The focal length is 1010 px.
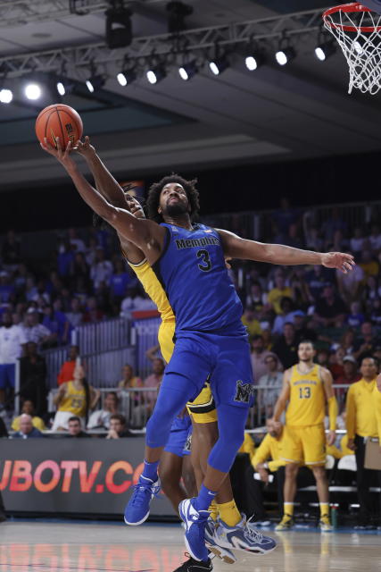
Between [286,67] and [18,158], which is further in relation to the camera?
[18,158]

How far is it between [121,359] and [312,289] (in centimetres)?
422

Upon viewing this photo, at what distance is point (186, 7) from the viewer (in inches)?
616

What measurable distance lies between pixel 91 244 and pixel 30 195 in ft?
12.5

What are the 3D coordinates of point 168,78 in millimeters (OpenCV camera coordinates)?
(-405, -3766, 18328)

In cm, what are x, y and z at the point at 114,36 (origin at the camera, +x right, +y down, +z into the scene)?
(-115, -377, 1528)

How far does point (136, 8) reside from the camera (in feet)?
51.3

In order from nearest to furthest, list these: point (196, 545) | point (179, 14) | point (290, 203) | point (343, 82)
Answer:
point (196, 545)
point (179, 14)
point (343, 82)
point (290, 203)

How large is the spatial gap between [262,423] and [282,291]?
5.23 meters

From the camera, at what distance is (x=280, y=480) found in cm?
1335

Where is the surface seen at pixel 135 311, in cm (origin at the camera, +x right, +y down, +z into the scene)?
(-117, 54, 2130)

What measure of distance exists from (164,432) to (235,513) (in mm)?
943

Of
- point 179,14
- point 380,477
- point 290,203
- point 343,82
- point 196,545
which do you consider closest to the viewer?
point 196,545

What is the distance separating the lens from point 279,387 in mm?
15719

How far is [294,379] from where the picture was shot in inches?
526

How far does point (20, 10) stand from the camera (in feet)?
50.8

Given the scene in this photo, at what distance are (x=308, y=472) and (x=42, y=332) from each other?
881 centimetres

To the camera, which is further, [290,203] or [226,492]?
[290,203]

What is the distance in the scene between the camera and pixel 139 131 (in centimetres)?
2317

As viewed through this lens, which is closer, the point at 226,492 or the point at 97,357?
the point at 226,492

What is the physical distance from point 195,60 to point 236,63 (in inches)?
46.6

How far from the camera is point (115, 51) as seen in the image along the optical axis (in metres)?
16.7

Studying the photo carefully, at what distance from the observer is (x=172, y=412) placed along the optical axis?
6672mm
